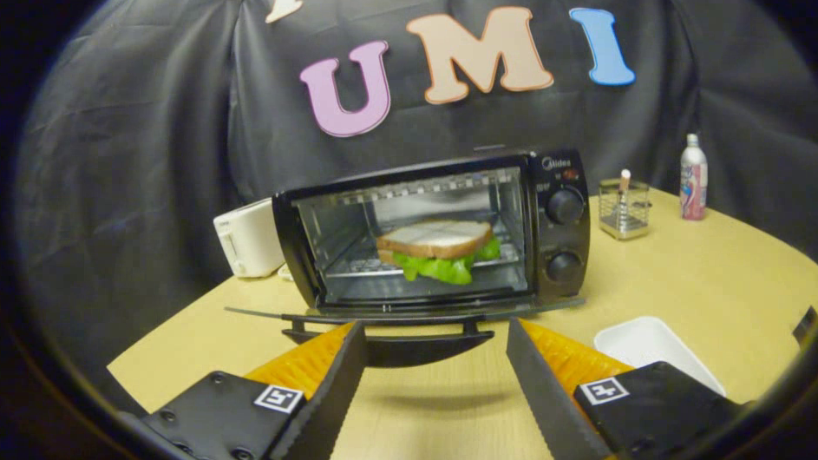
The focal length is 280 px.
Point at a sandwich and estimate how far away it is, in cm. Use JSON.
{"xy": [436, 246], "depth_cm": 28.5}
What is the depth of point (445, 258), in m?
0.280
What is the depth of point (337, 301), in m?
0.330
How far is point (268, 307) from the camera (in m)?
0.405
